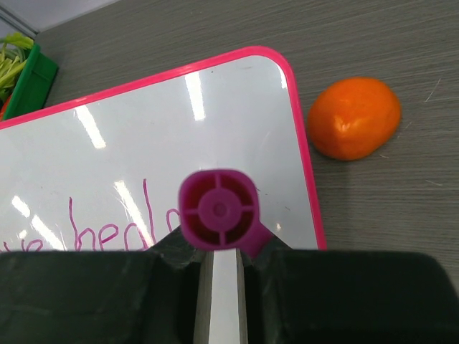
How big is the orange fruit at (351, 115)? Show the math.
Real size: about 7.2 cm
Opposite edges: (329, 87), (377, 148)
Apparent size = sqrt((377 - 329)^2 + (148 - 87)^2) = 78 px
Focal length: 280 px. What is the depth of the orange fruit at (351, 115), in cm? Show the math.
Distance from the camera = focal length * real size / apparent size = 280 * 7.2 / 78 = 25.8 cm
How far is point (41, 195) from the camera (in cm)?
23.6
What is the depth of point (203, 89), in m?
0.185
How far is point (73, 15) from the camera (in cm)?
71.0
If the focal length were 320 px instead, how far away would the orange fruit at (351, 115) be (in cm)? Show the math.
Distance from the camera = focal length * real size / apparent size = 320 * 7.2 / 78 = 29.5 cm
